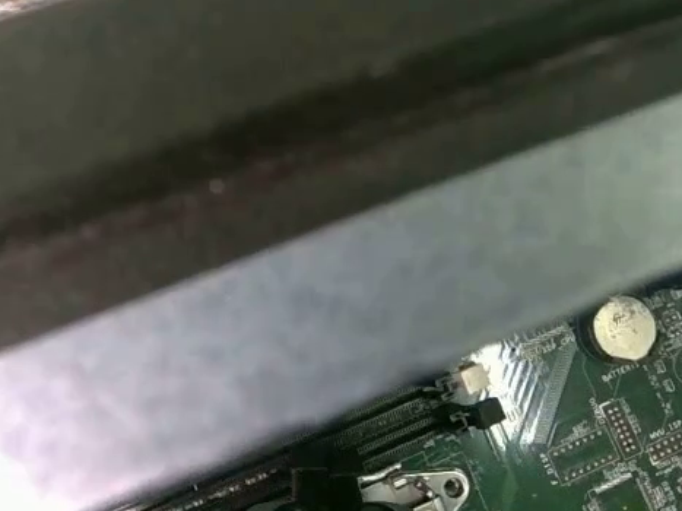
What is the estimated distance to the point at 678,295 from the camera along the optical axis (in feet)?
0.635

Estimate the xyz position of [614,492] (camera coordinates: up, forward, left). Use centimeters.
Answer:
(-7.1, 18.0, -8.2)

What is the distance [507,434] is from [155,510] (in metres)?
0.105

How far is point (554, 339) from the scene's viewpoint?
185 millimetres

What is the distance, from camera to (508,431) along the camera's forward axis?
0.583 feet

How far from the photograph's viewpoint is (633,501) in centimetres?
18.0

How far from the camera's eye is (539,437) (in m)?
0.179

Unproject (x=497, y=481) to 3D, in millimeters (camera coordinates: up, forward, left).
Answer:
(-67, 175, -46)

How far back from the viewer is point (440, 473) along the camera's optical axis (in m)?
0.171

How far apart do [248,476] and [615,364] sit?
0.117 meters

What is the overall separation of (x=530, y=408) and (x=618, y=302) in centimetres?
4.2

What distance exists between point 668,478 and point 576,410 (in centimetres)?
3.4

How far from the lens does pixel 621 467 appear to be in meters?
0.181

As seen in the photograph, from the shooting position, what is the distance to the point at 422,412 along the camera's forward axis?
0.172 m

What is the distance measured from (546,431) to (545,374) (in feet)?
0.056

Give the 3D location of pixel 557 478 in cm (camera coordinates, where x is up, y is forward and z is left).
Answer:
(-6.7, 17.8, -6.4)

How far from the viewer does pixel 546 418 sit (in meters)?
0.180
